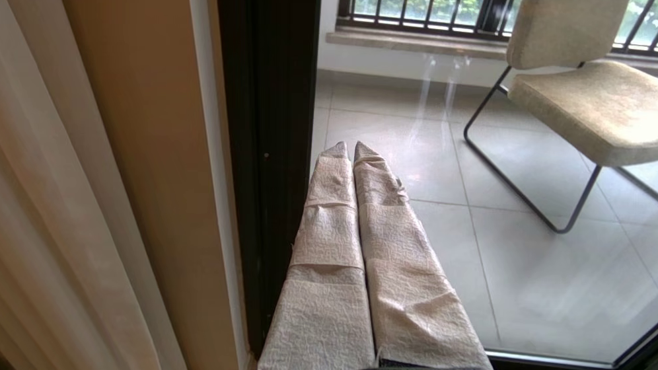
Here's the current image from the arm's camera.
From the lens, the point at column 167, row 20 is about 40.6 cm away.
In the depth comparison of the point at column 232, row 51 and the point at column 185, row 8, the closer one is the point at column 185, row 8.
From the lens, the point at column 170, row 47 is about 42.5 cm away.
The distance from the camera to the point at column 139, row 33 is 41.7 cm.
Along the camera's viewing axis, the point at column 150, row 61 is 43.5 cm out.
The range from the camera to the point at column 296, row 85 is 55.9 cm.
